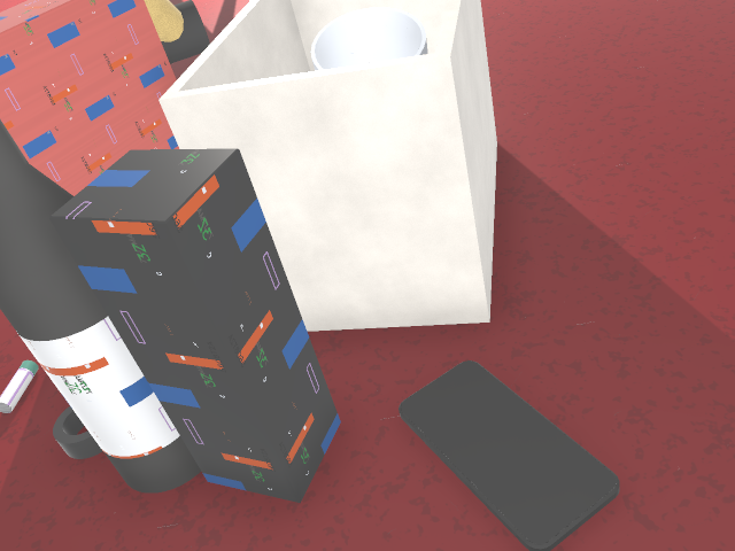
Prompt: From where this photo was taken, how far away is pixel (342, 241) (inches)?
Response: The distance from the camera to pixel (342, 241) is 20.3in.

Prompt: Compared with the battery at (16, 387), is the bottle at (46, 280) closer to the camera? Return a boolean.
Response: true

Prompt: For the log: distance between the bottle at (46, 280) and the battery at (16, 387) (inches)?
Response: The distance of the bottle at (46, 280) from the battery at (16, 387) is about 10.7in.

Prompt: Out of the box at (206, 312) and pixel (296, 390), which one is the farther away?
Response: When the box at (206, 312) and pixel (296, 390) are compared by camera distance, the farther is pixel (296, 390).

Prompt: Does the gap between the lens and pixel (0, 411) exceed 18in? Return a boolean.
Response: true

